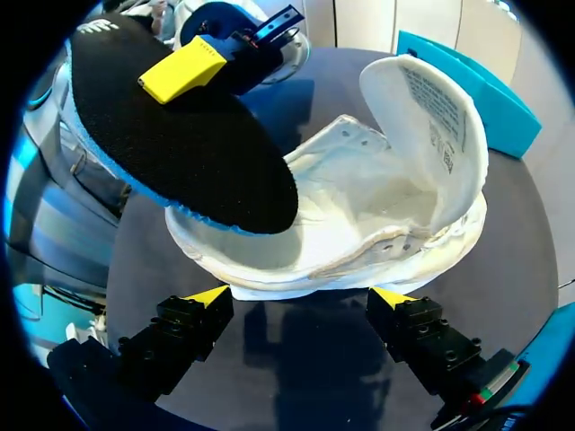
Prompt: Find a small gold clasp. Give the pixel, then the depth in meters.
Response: Not in this picture.

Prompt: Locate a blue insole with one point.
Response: (x=181, y=153)

